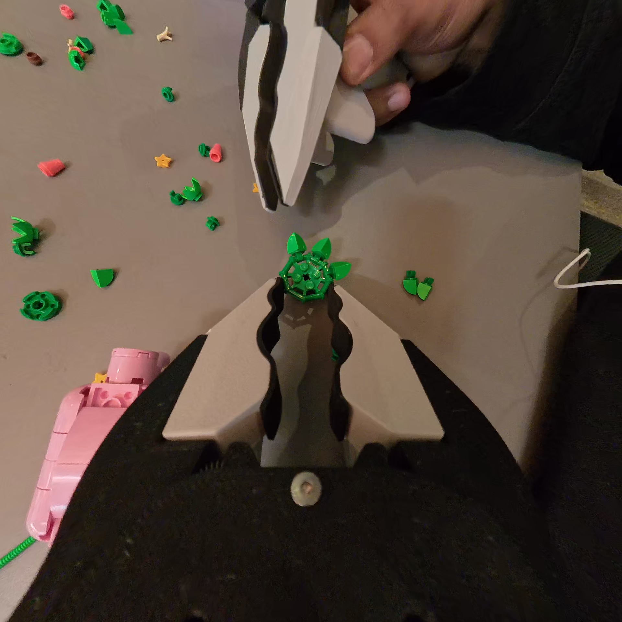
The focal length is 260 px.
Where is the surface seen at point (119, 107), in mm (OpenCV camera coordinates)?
(-135, -143, 183)

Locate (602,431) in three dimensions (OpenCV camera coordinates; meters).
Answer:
(0.145, 0.060, 0.130)

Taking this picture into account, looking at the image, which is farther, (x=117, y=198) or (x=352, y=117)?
(x=117, y=198)

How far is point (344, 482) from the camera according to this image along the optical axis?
51 mm

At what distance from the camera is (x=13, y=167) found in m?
0.161

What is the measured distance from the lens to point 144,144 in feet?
0.582

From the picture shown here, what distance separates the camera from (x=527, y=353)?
6.74 inches

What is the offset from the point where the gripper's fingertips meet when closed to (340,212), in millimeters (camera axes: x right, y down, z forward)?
(21, -55, 31)

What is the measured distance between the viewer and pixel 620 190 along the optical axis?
1.269m

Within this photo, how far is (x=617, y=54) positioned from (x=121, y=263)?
0.334m

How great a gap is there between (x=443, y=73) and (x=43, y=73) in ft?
0.911

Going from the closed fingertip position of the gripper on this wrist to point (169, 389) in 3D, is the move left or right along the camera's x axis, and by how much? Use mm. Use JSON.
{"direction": "left", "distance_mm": 40}

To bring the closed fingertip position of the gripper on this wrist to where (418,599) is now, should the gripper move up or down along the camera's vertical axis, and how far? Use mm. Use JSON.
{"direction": "down", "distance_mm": 57}

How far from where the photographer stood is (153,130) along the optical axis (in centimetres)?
18.2

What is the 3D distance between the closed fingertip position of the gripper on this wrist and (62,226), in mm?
151

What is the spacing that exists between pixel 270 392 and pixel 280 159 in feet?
0.331

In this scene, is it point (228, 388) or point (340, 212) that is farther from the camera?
point (340, 212)

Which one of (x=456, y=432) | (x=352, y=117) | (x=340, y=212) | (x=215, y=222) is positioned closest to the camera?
(x=456, y=432)

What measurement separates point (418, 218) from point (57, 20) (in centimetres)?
31.0

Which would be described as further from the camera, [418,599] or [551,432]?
[551,432]

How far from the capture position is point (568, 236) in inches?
8.02

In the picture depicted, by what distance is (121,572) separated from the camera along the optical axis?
4.0 centimetres

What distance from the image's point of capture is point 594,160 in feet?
0.738

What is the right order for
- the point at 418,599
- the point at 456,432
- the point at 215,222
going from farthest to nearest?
the point at 215,222 > the point at 456,432 > the point at 418,599

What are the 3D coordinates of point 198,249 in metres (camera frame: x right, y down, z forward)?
(-0.070, -0.038, 0.162)

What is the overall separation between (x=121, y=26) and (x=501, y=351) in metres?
0.363

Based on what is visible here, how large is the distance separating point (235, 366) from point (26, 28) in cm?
30.9
